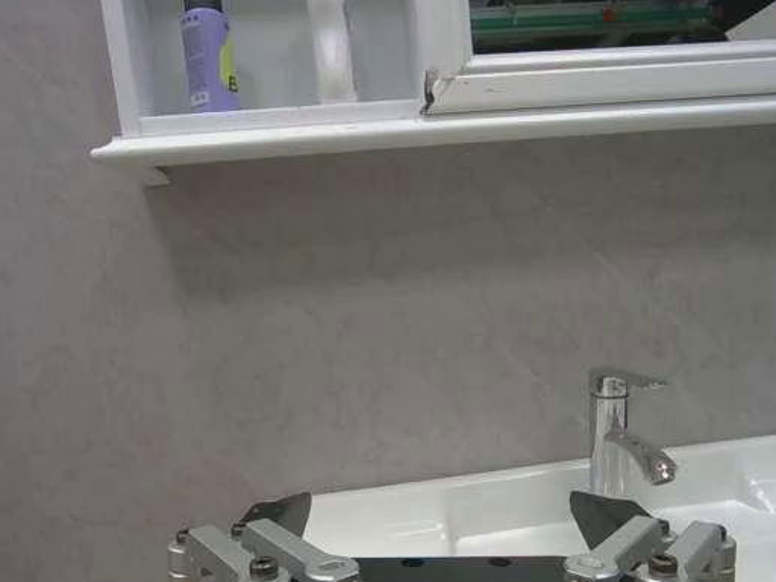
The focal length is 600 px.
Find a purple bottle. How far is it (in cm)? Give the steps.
Pixel: (208, 50)
Edge pixels: (184, 56), (233, 51)
Size in pixels = sqrt((233 - 184)^2 + (56 - 51)^2) = 49 px
Physical size: about 4.4 cm
Distance = focal length * physical size / size in pixels = 600 * 4.4 / 49 = 53.9 cm
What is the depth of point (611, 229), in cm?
69.4
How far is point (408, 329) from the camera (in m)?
0.682
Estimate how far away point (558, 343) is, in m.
0.706
